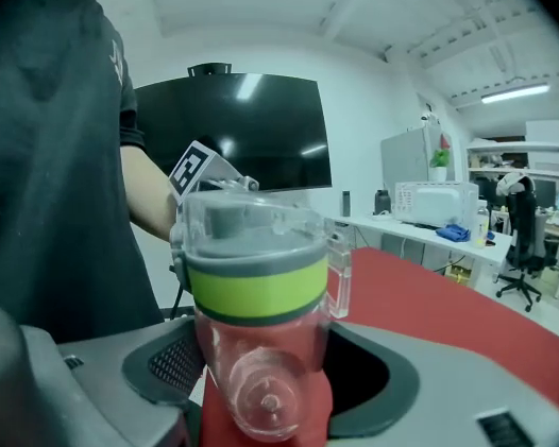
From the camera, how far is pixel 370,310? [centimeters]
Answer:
28.0 centimeters.
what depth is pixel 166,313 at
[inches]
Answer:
I'd estimate 45.7 inches.
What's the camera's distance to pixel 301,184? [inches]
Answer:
Somewhere near 36.5 inches.
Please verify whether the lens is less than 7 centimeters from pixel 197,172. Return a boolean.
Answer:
False
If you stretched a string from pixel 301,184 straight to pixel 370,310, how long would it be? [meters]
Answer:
I'd say 0.764 meters.
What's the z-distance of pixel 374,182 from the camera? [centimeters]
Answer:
It's roughly 155.6 centimeters from the lens.
